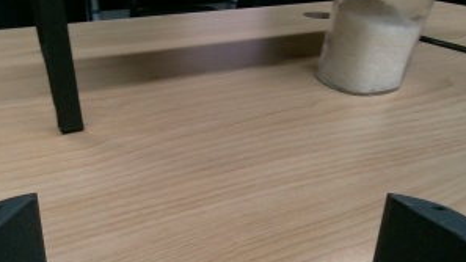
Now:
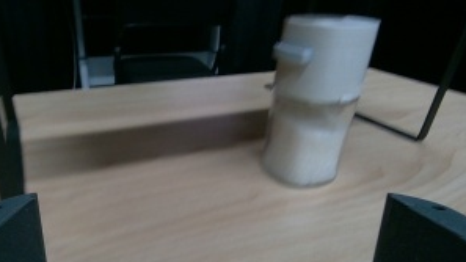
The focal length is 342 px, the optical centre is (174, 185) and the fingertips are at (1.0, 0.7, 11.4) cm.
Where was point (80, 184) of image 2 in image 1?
[130, 94]
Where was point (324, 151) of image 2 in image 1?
[393, 53]
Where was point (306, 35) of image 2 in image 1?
out of view
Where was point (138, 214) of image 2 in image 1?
[195, 119]
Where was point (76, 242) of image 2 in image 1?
[135, 140]
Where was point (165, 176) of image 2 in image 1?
[216, 88]
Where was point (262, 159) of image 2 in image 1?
[317, 72]
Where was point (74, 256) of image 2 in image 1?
[135, 153]
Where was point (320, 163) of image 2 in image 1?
[387, 68]
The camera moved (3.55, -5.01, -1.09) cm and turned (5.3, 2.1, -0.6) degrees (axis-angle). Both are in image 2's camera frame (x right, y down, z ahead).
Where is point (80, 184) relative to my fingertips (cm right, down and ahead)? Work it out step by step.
Same point in image 1: (130, 94)
Lens distortion: small
Corrected for the turn = (130, 94) rotated by (-5.3, -2.1, 0.6) degrees = (119, 126)
Parallax in y = 126 − 184 = -58 px
Pixels from centre = 126 − 185 = -59 px
Depth = (focal length × move down − pixels from centre × move ahead) / parallax = (342 × (-5.01) − (-59) × (-1.09)) / (-58) = (-1713.42 − 64.31) / (-58) = -1777.73 / (-58) = 30.7 cm
Right of the camera = (x − centre x) × depth / focal length = (80 − 174) × 30.7 / 342 = -8.4 cm
Down from the camera = (y − centre y) × depth / focal length = (184 − 185) × 30.7 / 342 = -0.1 cm
From the fingertips = (right, down, depth) − fingertips = (-8.4, -0.1, 30.7) − (1.0, 0.7, 11.4) = (-9.4, -0.8, 19.3) cm
Would closing now pinch that exact spot? no
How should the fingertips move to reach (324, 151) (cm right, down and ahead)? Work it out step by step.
Same point in image 1: (393, 53)
Lens distortion: small
Corrected for the turn = (393, 53) rotated by (-5.3, -2.1, 0.6) degrees = (371, 93)
Parallax in y = 93 − 151 = -58 px
Pixels from centre = 93 − 185 = -92 px
Depth = (focal length × move down − pixels from centre × move ahead) / parallax = (342 × (-5.01) − (-92) × (-1.09)) / (-58) = (-1713.42 − 100.28) / (-58) = -1813.7 / (-58) = 31.3 cm
Right of the camera = (x − centre x) × depth / focal length = (324 − 174) × 31.3 / 342 = 13.7 cm
Down from the camera = (y − centre y) × depth / focal length = (151 − 185) × 31.3 / 342 = -3.1 cm
From the fingertips = (right, down, depth) − fingertips = (13.7, -3.1, 31.3) − (1.0, 0.7, 11.4) = (12.7, -3.8, 19.9) cm
Would closing now pinch that exact spot? no
